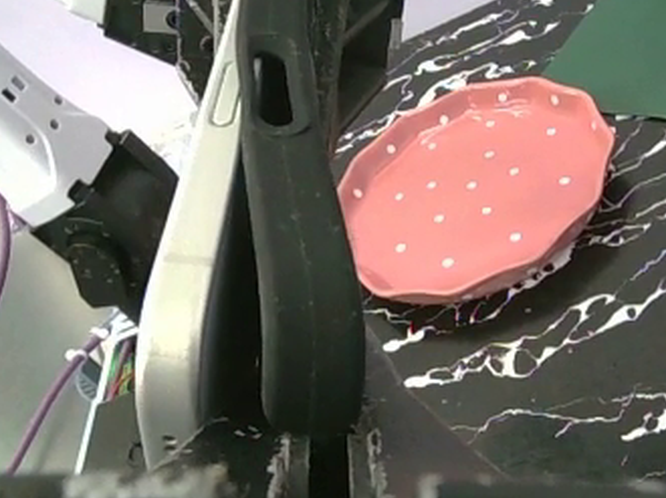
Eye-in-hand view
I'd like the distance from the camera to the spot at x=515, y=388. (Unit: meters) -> 0.42 meters
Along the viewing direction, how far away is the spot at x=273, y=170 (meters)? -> 0.10 meters
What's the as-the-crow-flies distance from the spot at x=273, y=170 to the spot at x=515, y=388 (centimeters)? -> 34 centimeters
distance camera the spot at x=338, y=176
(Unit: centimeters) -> 62 centimeters
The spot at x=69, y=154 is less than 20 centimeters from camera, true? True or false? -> false
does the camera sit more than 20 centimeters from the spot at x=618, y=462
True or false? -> true
